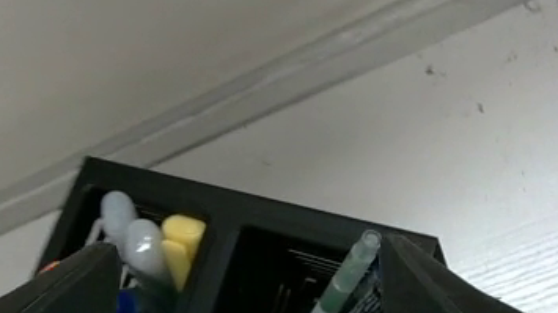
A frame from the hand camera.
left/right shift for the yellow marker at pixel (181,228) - 4 centimetres to the left
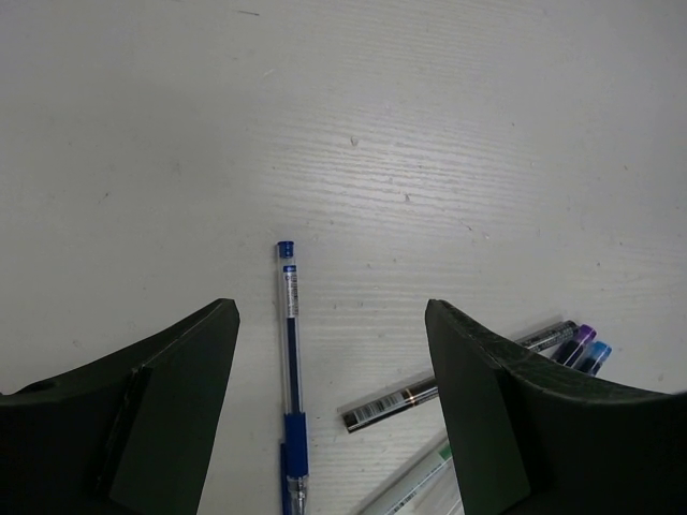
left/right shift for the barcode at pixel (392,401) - 3 centimetres to the right
